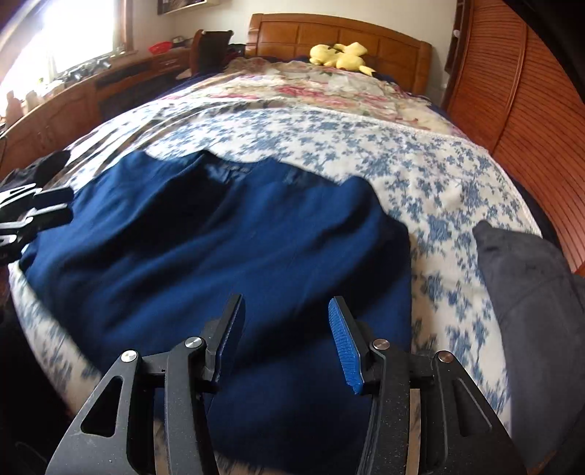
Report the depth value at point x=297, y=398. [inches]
roughly 4.9in
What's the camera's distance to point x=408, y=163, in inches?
roughly 16.0in
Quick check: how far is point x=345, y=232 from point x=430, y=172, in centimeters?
roughly 33.9cm
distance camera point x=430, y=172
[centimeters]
roughly 39.0cm
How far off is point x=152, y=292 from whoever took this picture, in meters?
roughly 0.171m
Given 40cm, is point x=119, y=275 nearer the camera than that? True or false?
true
